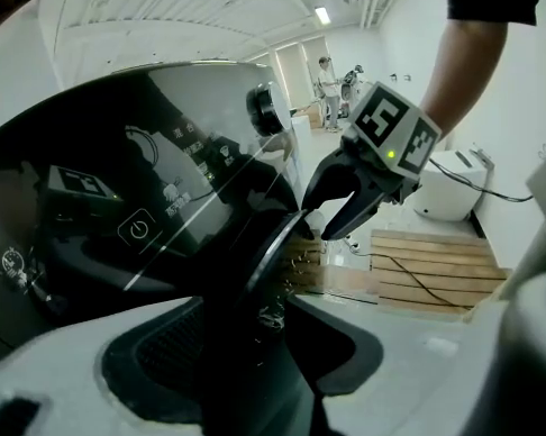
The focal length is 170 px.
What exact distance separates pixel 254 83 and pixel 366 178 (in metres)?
0.17

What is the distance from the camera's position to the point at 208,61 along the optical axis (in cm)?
10.4

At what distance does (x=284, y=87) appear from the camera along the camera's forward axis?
453.7 cm

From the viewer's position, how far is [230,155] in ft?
0.43

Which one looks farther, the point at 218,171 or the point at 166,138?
the point at 218,171

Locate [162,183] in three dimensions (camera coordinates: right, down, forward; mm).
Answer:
(-59, -19, 78)

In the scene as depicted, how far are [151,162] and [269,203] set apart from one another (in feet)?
0.43

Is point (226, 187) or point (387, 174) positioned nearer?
point (226, 187)

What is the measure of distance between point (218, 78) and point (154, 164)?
103 mm

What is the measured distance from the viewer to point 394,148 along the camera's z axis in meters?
0.14

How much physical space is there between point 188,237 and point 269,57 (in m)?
6.37

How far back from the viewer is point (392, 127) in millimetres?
137

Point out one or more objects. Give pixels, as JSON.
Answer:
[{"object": "door", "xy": [263, 268]}]

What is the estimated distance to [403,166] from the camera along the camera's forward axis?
14.2 cm

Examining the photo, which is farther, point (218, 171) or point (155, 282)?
point (218, 171)

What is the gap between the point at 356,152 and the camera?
20.0 cm

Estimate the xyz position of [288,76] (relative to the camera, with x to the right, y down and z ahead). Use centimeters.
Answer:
(59.0, -428.4, 430.7)

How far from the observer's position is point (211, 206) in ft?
0.37
